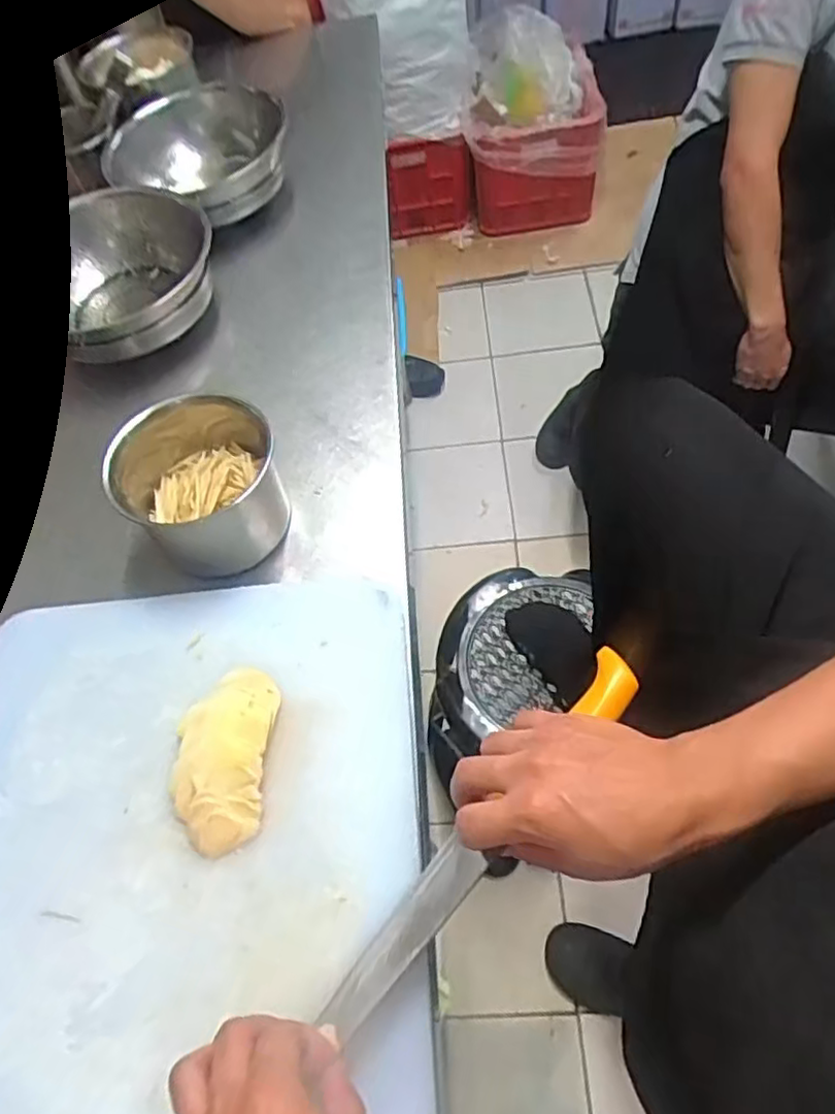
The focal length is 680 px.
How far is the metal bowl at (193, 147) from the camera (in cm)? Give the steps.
Edge pixels: (101, 156), (282, 155)
True size ≈ 21.8 cm
Apparent size = √((282 - 101)² + (156 - 155)²) = 181 px
Depth = focal length · true size / apparent size = 680 · 21.8 / 181 = 81.9 cm
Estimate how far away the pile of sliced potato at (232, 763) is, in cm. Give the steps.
Edge pixels: (240, 668), (209, 859)
True size ≈ 13.7 cm
Apparent size = √((240 - 209)² + (859 - 668)²) = 193 px
Depth = focal length · true size / apparent size = 680 · 13.7 / 193 = 48.3 cm
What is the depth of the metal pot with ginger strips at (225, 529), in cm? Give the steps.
Edge pixels: (102, 485), (283, 485)
True size ≈ 15.5 cm
Apparent size = 283 - 102 = 181 px
Depth = focal length · true size / apparent size = 680 · 15.5 / 181 = 58.2 cm
